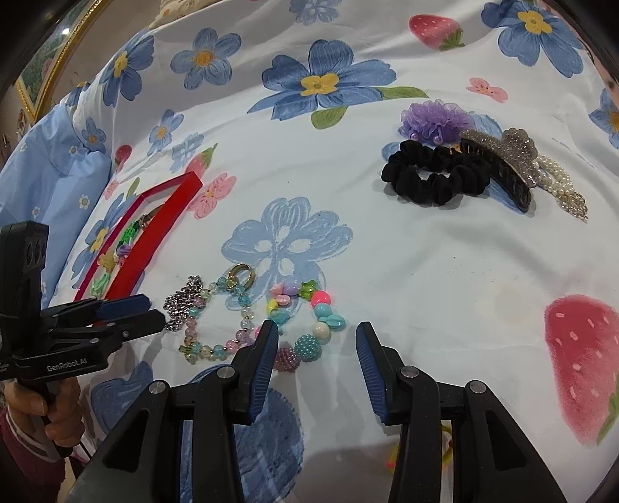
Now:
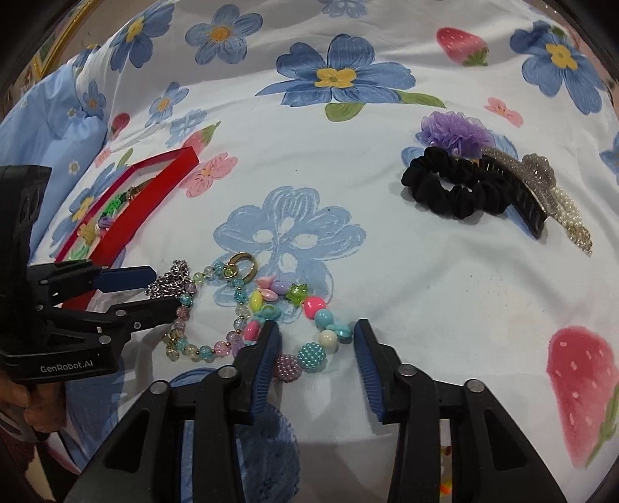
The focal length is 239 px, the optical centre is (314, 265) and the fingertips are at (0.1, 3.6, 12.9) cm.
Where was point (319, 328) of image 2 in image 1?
[315, 321]
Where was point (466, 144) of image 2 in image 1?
[446, 130]
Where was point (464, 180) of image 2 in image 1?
[443, 167]
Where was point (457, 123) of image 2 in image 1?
[433, 112]
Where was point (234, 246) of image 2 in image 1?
[240, 257]
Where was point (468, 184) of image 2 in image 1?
[448, 170]
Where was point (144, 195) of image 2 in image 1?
[156, 221]
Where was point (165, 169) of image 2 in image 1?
[172, 194]
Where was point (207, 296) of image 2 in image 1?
[219, 303]
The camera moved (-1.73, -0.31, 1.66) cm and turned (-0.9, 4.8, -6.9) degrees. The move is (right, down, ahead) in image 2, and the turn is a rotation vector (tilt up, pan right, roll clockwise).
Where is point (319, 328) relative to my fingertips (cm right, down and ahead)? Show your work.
In image 1: (315, 321)
Lens distortion: small
With the camera's turn undone = (315, 321) rotated by (0.9, -4.8, 6.9) degrees = (288, 316)
Disparity in x = 288 − 319 = -31 px
Pixels from centre = 288 − 314 = -26 px
Depth = (focal length × move right − pixels from centre × move ahead) / disparity = (239 × (-1.73) − (-26) × 1.66) / (-31) = (-413.47 − (-43.16)) / (-31) = -370.31 / (-31) = 11.9 cm
Right of the camera = (x − centre x) × depth / focal length = (319 − 314) × 11.9 / 239 = 0.2 cm
Down from the camera = (y − centre y) × depth / focal length = (328 − 265) × 11.9 / 239 = 3.1 cm
From the fingertips = (right, down, depth) − fingertips = (0.2, 3.1, 11.9) − (0.1, 3.6, 12.9) = (0.1, -0.5, -1.0) cm
Would the fingertips close on that exact spot? yes
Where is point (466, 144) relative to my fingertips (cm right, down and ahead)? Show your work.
In image 1: (446, 130)
Lens distortion: too large to triangulate
Estimated depth ≈ 17.6 cm
Right of the camera ≈ 14.9 cm
Down from the camera ≈ -11.9 cm
From the fingertips = (right, down, depth) − fingertips = (14.9, -11.9, 17.6) − (0.1, 3.6, 12.9) = (14.8, -15.5, 4.7) cm
Would the fingertips close on that exact spot? no
